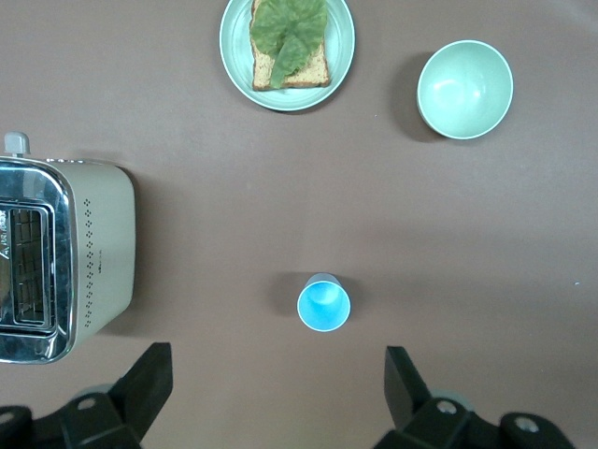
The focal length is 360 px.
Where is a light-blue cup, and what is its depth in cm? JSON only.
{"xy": [322, 303], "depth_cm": 59.8}
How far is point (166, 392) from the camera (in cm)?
14.8
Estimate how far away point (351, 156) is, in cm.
57.3
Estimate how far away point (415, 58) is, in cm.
55.0
